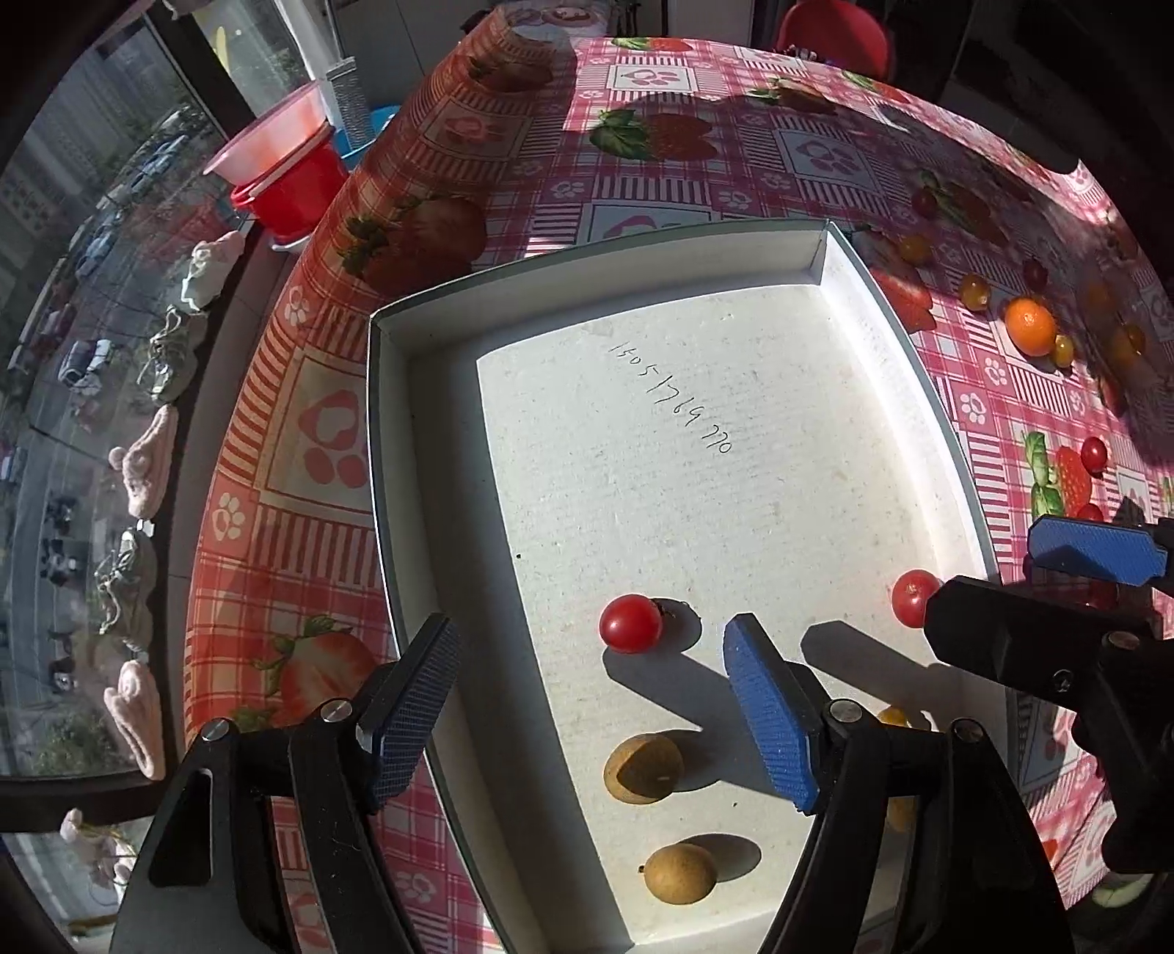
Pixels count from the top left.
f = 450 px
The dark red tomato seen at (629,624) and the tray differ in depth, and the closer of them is the dark red tomato.
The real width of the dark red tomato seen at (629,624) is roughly 2 centimeters.
